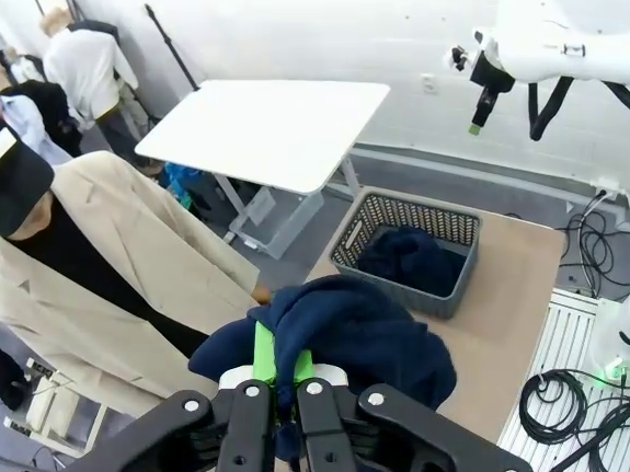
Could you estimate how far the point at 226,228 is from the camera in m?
2.461

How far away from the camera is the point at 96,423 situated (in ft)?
5.958

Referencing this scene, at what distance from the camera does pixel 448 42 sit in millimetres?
1570

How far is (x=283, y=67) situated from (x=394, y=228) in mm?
1596

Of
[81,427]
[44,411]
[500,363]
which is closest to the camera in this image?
[500,363]

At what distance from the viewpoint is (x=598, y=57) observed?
0.388 metres

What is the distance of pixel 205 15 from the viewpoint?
2113mm

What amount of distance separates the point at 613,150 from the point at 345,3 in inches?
57.32

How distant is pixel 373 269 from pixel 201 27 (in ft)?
6.908

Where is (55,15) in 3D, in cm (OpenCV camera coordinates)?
(-188.7, -162.9, 214.6)

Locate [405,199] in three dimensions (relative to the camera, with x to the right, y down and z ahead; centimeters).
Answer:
(21.6, -8.5, 92.3)

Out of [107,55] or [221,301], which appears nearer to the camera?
[221,301]

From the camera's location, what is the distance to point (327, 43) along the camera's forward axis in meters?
1.922

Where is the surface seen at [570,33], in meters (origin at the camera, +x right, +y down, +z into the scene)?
(0.356, -0.279, 0.418)

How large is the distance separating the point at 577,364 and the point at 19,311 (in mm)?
1242

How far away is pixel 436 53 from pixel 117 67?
7.599 ft

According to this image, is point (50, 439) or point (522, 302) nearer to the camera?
point (522, 302)

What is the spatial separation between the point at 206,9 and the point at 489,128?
68.86 inches

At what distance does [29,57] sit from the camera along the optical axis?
143.71 inches

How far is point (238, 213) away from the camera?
241.4 cm

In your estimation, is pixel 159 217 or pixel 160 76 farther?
pixel 160 76

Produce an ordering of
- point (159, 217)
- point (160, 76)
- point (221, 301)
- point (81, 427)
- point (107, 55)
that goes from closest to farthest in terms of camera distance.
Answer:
point (159, 217), point (221, 301), point (81, 427), point (107, 55), point (160, 76)

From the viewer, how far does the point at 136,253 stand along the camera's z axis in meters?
0.794
